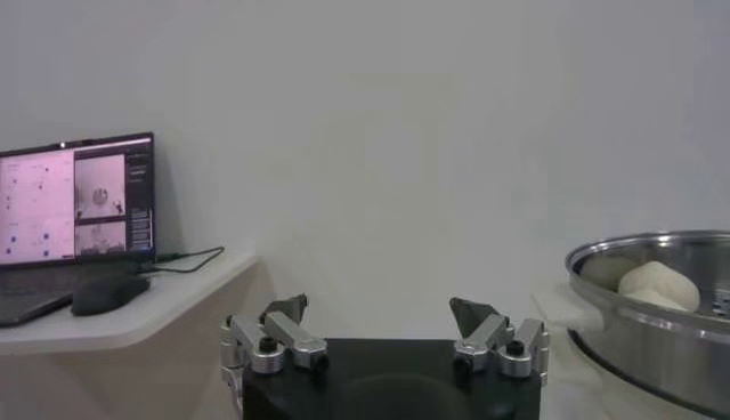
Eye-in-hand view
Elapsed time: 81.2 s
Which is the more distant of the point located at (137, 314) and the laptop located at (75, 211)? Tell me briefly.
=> The laptop is further away.
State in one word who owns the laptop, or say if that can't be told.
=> Unknown
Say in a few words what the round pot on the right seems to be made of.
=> Shiny metal, likely stainless steel
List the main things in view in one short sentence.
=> There is a laptop and a black mouse on a white surface, a robot gripper, and a metal pot holding pale, bun-like items.
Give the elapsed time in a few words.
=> 81.2 seconds
